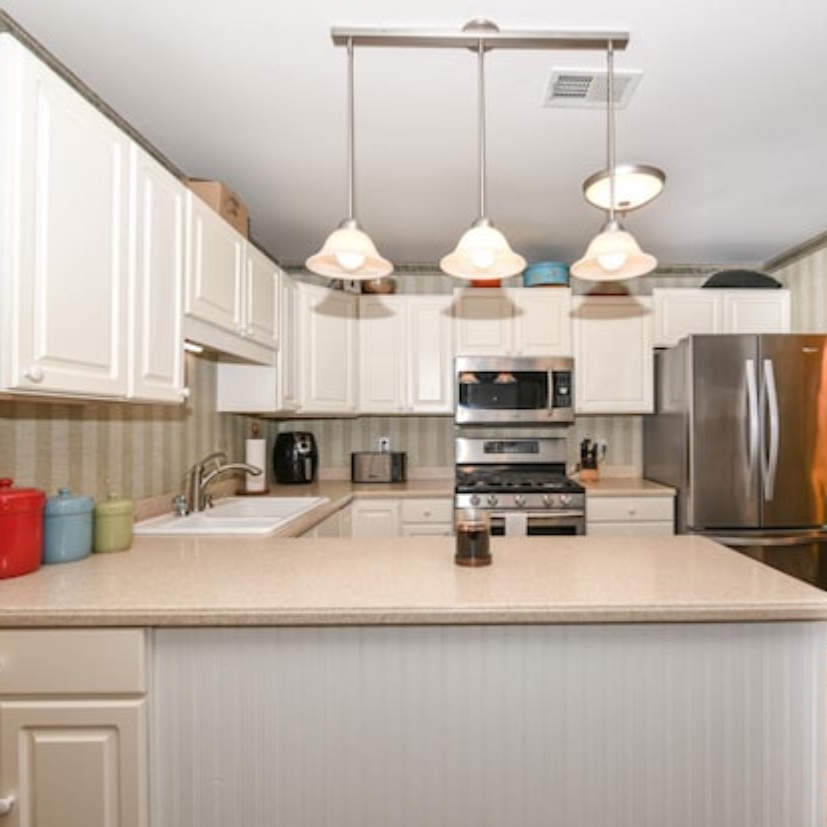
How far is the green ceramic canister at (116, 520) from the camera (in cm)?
178.5
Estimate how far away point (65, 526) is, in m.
1.65
